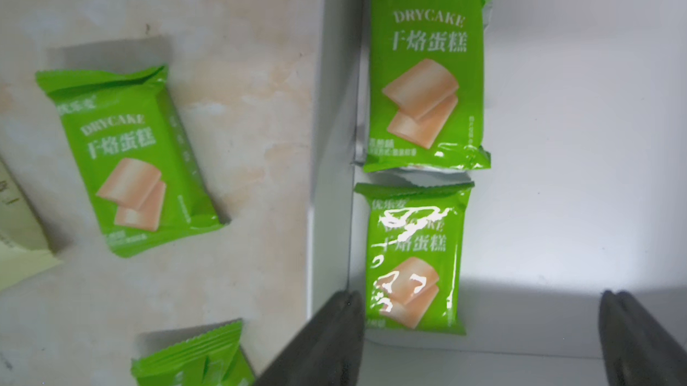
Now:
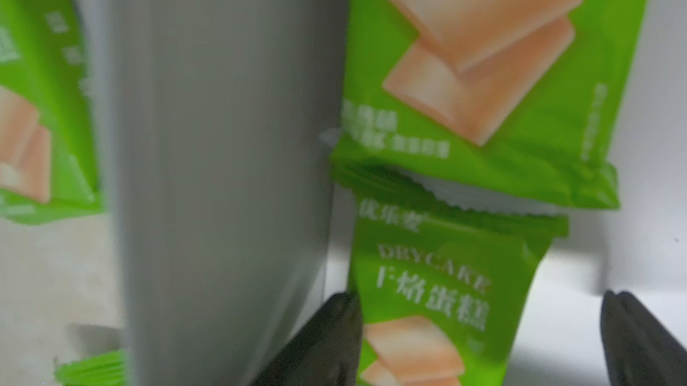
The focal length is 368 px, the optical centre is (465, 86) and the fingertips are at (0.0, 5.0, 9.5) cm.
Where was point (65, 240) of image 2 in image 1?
[145, 266]
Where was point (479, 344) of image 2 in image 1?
[443, 259]
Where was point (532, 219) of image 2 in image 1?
[459, 185]
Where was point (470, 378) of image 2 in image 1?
[442, 280]
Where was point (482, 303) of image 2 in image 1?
[442, 236]
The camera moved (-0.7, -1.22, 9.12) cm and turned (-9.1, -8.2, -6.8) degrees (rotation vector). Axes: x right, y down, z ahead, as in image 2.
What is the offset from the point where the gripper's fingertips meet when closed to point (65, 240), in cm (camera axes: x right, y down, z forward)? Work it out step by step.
Same point in image 1: (145, 266)
Lens distortion: small
Corrected for the turn = (145, 266) rotated by (9.1, 8.2, 6.8) degrees = (228, 155)
Disparity in x = 228 - 65 = 163 px
Pixels from centre = 228 - 465 = -237 px
Depth = (focal length · move right - pixels from centre · move ahead) / disparity = (368 · (-0.7) - (-237) · 9.12) / 163 = (-257.6 - (-2161.44)) / 163 = 1903.84 / 163 = 11.7 cm
Right of the camera ≈ -12.8 cm
Down from the camera ≈ 4.6 cm
From the fingertips = (right, down, depth) - fingertips = (-12.8, 4.6, 11.7) - (0.0, 5.0, 9.5) = (-12.8, -0.4, 2.2) cm
Between the fingers? no
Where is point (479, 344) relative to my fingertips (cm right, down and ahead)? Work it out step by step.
Same point in image 1: (443, 259)
Lens distortion: small
Corrected for the turn = (443, 259) rotated by (9.1, 8.2, 6.8) degrees = (480, 191)
Disparity in y = 191 - 344 = -153 px
Pixels from centre = 191 - 86 = 105 px
Depth = (focal length · move down - pixels from centre · move ahead) / disparity = (368 · (-1.22) - 105 · 9.12) / (-153) = (-448.96 - 957.6) / (-153) = -1406.56 / (-153) = 9.2 cm
Right of the camera ≈ 0.3 cm
Down from the camera ≈ 6.0 cm
From the fingertips = (right, down, depth) - fingertips = (0.3, 6.0, 9.2) - (0.0, 5.0, 9.5) = (0.3, 1.0, -0.3) cm
Between the fingers? yes
